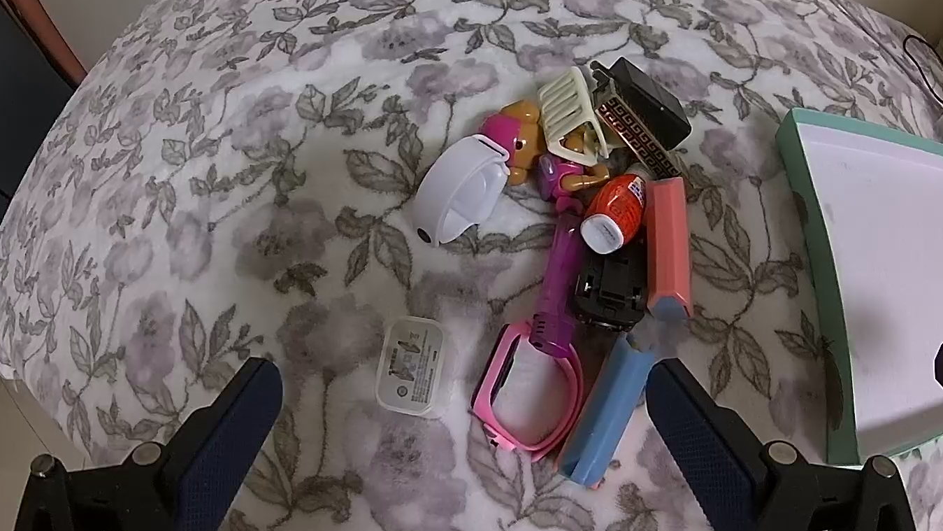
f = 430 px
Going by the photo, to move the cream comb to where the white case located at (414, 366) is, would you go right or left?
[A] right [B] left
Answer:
B
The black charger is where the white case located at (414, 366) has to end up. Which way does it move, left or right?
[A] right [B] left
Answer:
A
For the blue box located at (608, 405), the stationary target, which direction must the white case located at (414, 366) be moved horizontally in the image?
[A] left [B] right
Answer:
B
